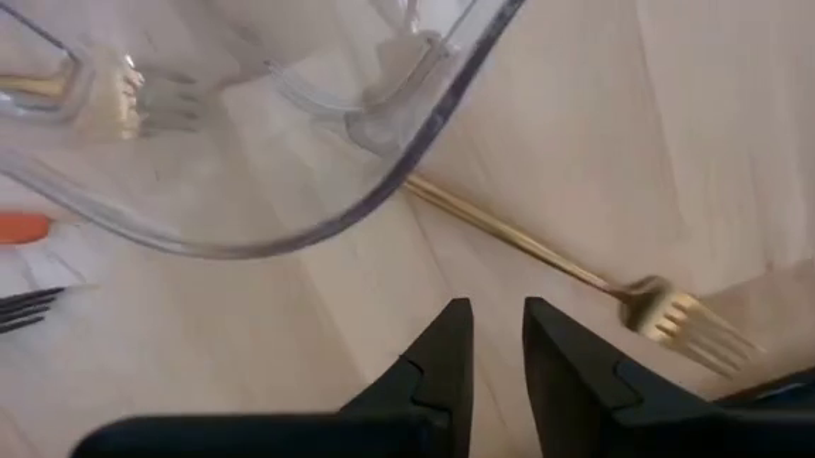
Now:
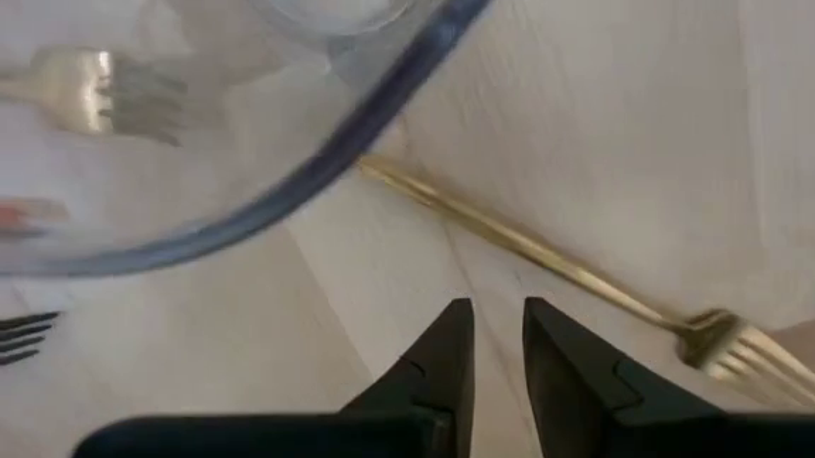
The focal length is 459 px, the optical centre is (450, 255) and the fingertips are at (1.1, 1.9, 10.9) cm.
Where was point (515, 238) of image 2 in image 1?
[469, 210]
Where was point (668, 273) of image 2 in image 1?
[605, 246]
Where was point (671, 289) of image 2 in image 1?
[610, 257]
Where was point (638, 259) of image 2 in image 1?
[579, 230]
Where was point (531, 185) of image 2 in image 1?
[484, 168]
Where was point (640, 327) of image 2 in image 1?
[585, 292]
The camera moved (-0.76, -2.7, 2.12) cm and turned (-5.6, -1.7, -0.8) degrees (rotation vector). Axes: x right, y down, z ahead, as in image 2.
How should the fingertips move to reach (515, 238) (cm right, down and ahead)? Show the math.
Same point in image 1: (469, 210)
Lens distortion: small
Without the rotation = (469, 210) rotated by (5.6, 1.7, 0.8) degrees = (484, 164)
Parallax in y = 164 − 238 = -74 px
Pixels from centre = 164 − 255 = -91 px
Depth = (focal length × move down − pixels from centre × move ahead) ÷ parallax = (459 × (-2.7) − (-91) × 2.12) ÷ (-74) = (-1239.3 − (-192.92)) ÷ (-74) = -1046.38 ÷ (-74) = 14.1 cm
Right of the camera = (x − centre x) × depth ÷ focal length = (515 − 450) × 14.1 ÷ 459 = 2.0 cm
Down from the camera = (y − centre y) × depth ÷ focal length = (238 − 255) × 14.1 ÷ 459 = -0.5 cm
From the fingertips = (right, down, depth) − fingertips = (2.0, -0.5, 14.1) − (1.1, 1.9, 10.9) = (0.9, -2.4, 3.2) cm
If I closed now, would that point be between the fingertips? no
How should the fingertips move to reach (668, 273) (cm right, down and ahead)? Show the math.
Same point in image 1: (605, 246)
Lens distortion: small
Without the rotation = (605, 246) rotated by (5.6, 1.7, 0.8) degrees = (622, 203)
Parallax in y = 203 − 273 = -70 px
Pixels from centre = 203 − 255 = -52 px
Depth = (focal length × move down − pixels from centre × move ahead) ÷ parallax = (459 × (-2.7) − (-52) × 2.12) ÷ (-70) = (-1239.3 − (-110.24)) ÷ (-70) = -1129.06 ÷ (-70) = 16.1 cm
Right of the camera = (x − centre x) × depth ÷ focal length = (668 − 450) × 16.1 ÷ 459 = 7.6 cm
Down from the camera = (y − centre y) × depth ÷ focal length = (273 − 255) × 16.1 ÷ 459 = 0.6 cm
From the fingertips = (right, down, depth) − fingertips = (7.6, 0.6, 16.1) − (1.1, 1.9, 10.9) = (6.5, -1.3, 5.2) cm
If I closed now, would that point be between the fingertips? no
